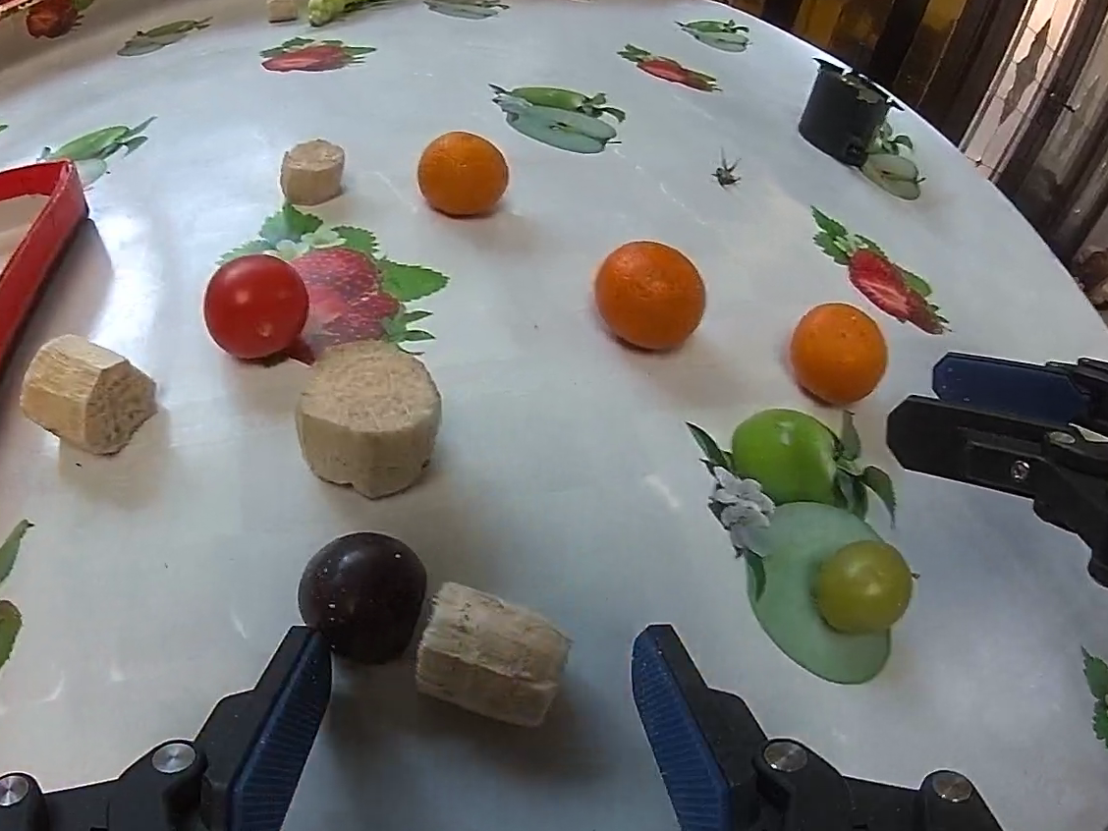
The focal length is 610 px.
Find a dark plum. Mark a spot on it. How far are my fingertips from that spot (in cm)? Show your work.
Where the fingertips would meet: pixel (479, 638), depth ~ 13.1 cm
Dark plum: pixel (365, 592), depth ~ 11.7 cm
Forward = object depth - fingertip depth = 11.7 - 13.1 = -1.4 cm
Right of the fingertips ~ -2.2 cm
Down from the fingertips ~ -1.3 cm
Distance = sqrt(forward**2 + right**2 + down**2) = sqrt((-1.4)**2 + (-2.2)**2 + (-1.3)**2) = 2.9 cm
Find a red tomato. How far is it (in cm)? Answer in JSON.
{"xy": [256, 305], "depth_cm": 15.5}
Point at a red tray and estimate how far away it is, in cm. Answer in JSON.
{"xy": [59, 228], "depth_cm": 17.6}
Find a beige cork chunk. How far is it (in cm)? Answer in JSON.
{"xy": [493, 667], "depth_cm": 10.9}
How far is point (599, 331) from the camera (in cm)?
19.3
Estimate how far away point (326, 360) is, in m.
0.139
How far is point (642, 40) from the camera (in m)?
0.414
